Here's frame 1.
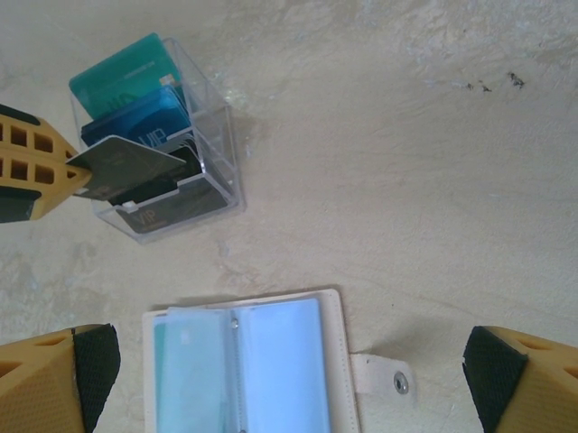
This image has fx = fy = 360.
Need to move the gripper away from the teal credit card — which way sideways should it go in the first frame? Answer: Right
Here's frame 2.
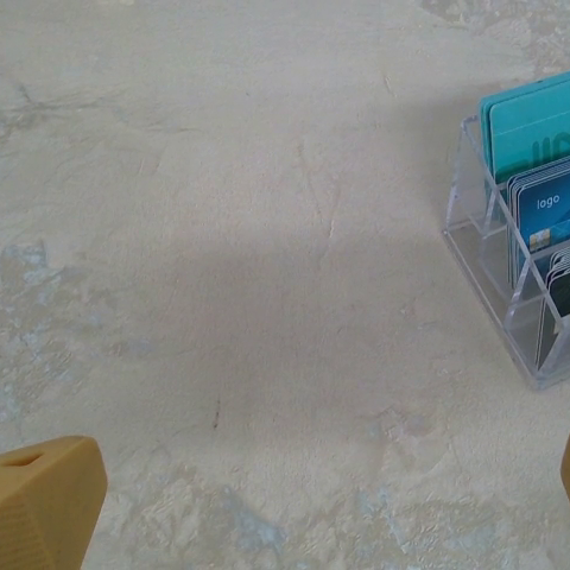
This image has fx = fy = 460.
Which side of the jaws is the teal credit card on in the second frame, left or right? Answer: Right
